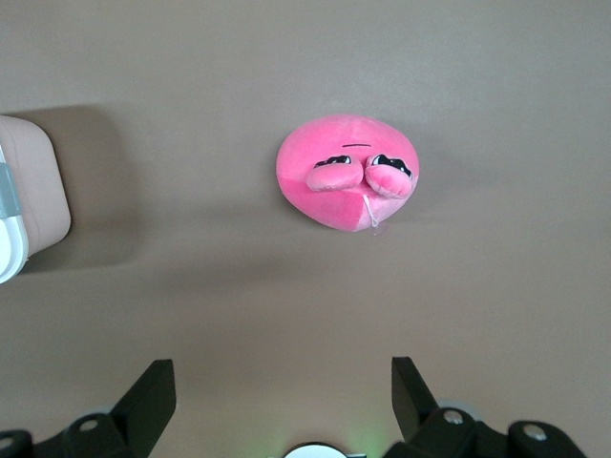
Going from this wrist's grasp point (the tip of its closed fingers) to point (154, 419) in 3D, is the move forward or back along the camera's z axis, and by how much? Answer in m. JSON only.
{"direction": "back", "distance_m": 0.031}

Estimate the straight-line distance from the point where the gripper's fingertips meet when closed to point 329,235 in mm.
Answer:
434

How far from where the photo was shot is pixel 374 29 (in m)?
0.520

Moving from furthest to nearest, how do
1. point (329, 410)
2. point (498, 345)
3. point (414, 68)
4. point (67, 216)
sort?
1. point (329, 410)
2. point (498, 345)
3. point (67, 216)
4. point (414, 68)

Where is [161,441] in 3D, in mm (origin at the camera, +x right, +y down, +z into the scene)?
(-277, 400, 694)

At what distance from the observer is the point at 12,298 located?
2.079ft

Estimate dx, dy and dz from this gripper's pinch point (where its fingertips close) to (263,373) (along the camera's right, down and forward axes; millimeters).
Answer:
(-67, 194, 490)

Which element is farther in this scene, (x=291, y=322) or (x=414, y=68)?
(x=291, y=322)

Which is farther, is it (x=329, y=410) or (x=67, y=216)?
(x=329, y=410)

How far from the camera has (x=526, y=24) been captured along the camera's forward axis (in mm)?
511

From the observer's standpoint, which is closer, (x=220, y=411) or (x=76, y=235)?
(x=76, y=235)

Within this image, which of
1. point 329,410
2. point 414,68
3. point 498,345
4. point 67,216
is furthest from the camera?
point 329,410

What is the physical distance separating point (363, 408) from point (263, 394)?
181 millimetres

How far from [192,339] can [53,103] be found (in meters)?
0.434

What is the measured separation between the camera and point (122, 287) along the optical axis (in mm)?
623

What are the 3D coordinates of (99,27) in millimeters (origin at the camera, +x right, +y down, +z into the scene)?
(-302, -295, 530)

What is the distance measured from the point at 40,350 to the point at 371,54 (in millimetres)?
750

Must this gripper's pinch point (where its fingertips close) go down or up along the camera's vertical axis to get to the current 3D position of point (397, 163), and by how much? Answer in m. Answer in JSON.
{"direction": "up", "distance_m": 0.134}

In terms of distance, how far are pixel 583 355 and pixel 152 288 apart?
74.3 centimetres

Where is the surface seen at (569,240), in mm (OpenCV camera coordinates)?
(414, 16, 580)

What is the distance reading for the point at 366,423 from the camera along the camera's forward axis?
670 mm

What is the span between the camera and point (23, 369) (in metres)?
0.666

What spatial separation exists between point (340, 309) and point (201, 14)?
49.6 cm

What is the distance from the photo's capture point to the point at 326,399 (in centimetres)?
66.1

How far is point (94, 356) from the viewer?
2.151 feet

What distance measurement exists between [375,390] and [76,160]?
0.630m

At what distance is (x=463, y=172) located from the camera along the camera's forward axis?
0.562m
